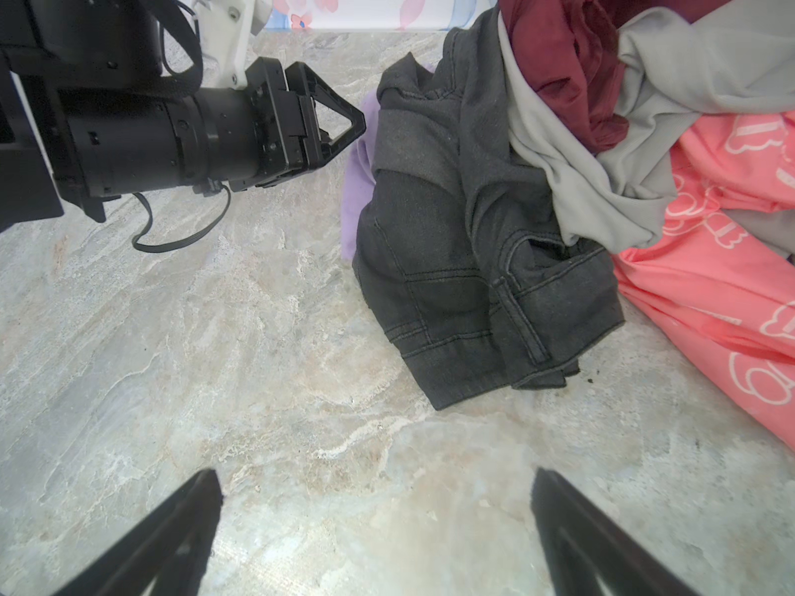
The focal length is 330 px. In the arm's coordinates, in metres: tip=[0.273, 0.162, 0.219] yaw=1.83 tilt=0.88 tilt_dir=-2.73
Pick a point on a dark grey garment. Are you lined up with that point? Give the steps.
Dark grey garment: pixel (492, 303)
Where the gripper would land if it went straight down: (417, 461)
Offset right in the image: about 0.064 m
Offset up in the image: about 0.101 m
Image right, in the arm's axes = (cos(yaw), sin(yaw)) = (cos(1.83), sin(1.83)) = (-0.256, 0.967)
Image up, in the arm's axes = (-sin(yaw), cos(yaw)) = (-0.967, -0.256)
Move = offset right * image right + offset up * image up = 0.064 * (-0.256, 0.967) + 0.101 * (-0.967, -0.256) = (-0.114, 0.036) m
New position = tip + move = (0.273, 0.162) + (-0.114, 0.036) = (0.159, 0.198) m
Distance to move = sqrt((-0.114)^2 + 0.036^2) = 0.120 m
Lined up (within 0.02 m)? 0.120 >= 0.02, so no
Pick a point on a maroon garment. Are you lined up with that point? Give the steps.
Maroon garment: pixel (562, 34)
Where the gripper would land if it went straight down: (417, 461)
Offset right in the image: about 0.121 m
Offset up in the image: about 0.252 m
Image right, in the arm's axes = (cos(yaw), sin(yaw)) = (cos(1.83), sin(1.83)) = (-0.256, 0.967)
Image up, in the arm's axes = (-sin(yaw), cos(yaw)) = (-0.967, -0.256)
Move = offset right * image right + offset up * image up = 0.121 * (-0.256, 0.967) + 0.252 * (-0.967, -0.256) = (-0.275, 0.052) m
New position = tip + move = (0.273, 0.162) + (-0.275, 0.052) = (-0.002, 0.214) m
Distance to move = sqrt((-0.275)^2 + 0.052^2) = 0.280 m
Lined up (within 0.02 m)? 0.280 >= 0.02, so no
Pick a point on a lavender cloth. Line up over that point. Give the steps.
Lavender cloth: pixel (359, 181)
Where the gripper would land if it went straight down: (417, 461)
Offset right in the image: about -0.050 m
Offset up in the image: about 0.275 m
Image right, in the arm's axes = (cos(yaw), sin(yaw)) = (cos(1.83), sin(1.83)) = (-0.256, 0.967)
Image up, in the arm's axes = (-sin(yaw), cos(yaw)) = (-0.967, -0.256)
Move = offset right * image right + offset up * image up = -0.050 * (-0.256, 0.967) + 0.275 * (-0.967, -0.256) = (-0.253, -0.119) m
New position = tip + move = (0.273, 0.162) + (-0.253, -0.119) = (0.020, 0.043) m
Distance to move = sqrt((-0.253)^2 + (-0.119)^2) = 0.280 m
Lined up already (within 0.02 m)? 0.280 >= 0.02, so no
